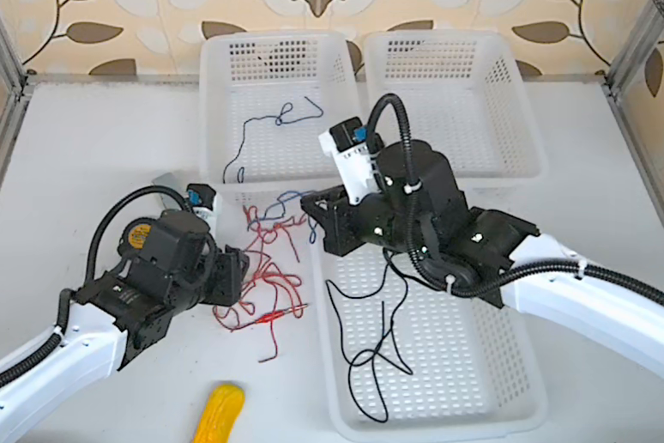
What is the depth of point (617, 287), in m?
0.506
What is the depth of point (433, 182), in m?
0.589
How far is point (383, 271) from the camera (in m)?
0.957
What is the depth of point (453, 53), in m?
1.173
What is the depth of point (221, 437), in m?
0.786
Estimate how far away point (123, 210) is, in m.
0.788
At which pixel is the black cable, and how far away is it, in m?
(389, 417), 0.822 m
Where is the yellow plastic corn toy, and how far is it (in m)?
(221, 414), 0.803 m
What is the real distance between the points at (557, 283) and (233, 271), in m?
0.367
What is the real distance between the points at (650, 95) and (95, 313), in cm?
107.1
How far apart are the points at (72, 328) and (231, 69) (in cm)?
69.7
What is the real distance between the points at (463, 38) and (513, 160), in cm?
24.9
